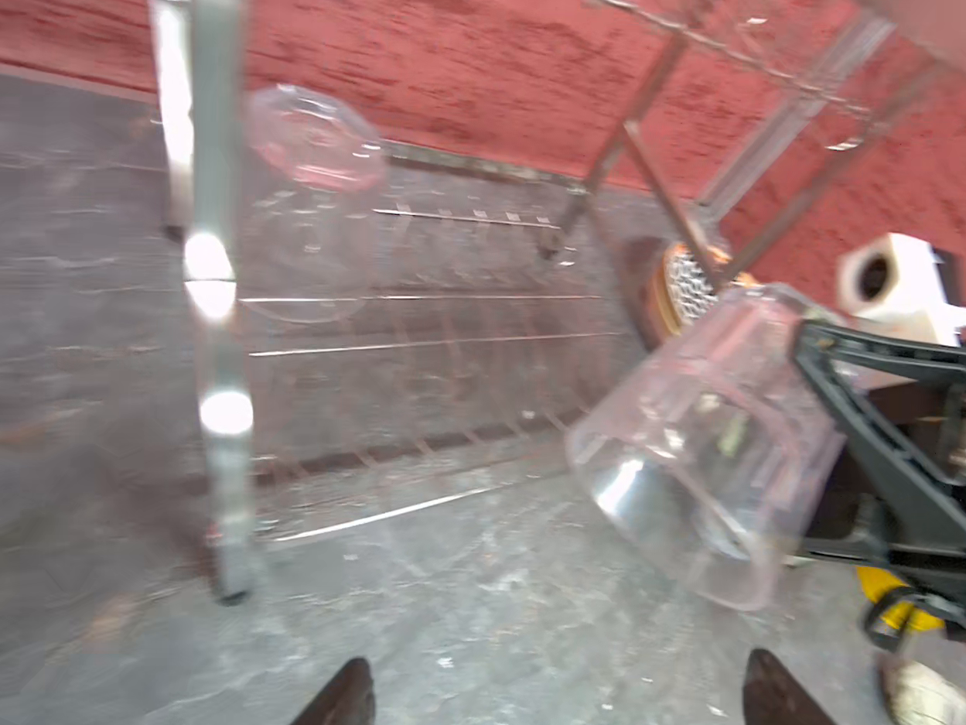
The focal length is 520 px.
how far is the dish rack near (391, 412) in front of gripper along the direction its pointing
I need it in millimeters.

261mm

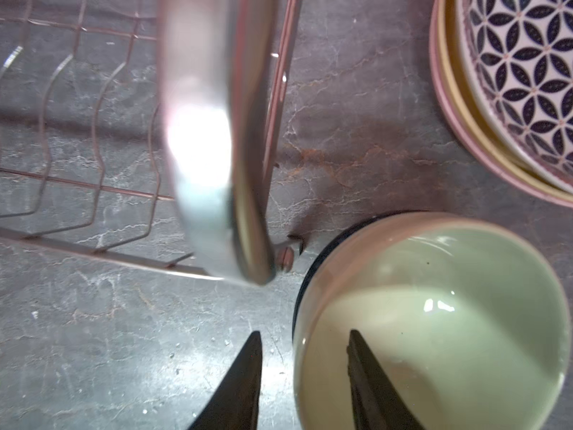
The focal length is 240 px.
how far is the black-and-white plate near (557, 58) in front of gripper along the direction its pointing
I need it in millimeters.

114mm

